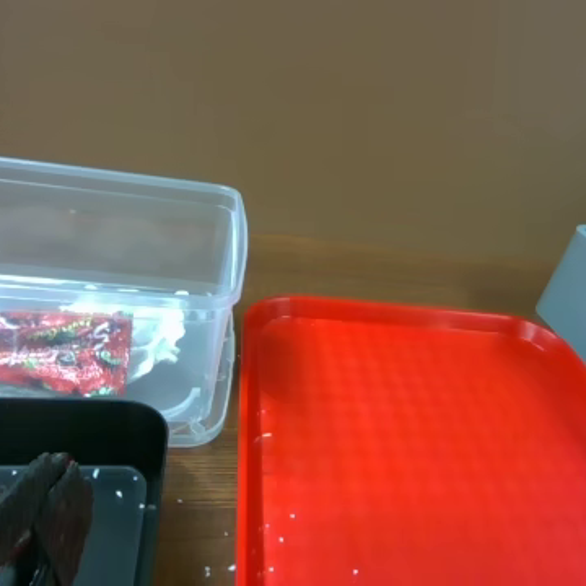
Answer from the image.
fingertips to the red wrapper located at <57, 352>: 28 cm.
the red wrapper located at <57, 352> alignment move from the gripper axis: Left by 17 cm, down by 10 cm.
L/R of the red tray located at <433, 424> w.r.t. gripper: Right.
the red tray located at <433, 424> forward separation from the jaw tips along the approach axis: 23 cm.
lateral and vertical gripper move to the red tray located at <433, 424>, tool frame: Right by 7 cm, down by 18 cm.
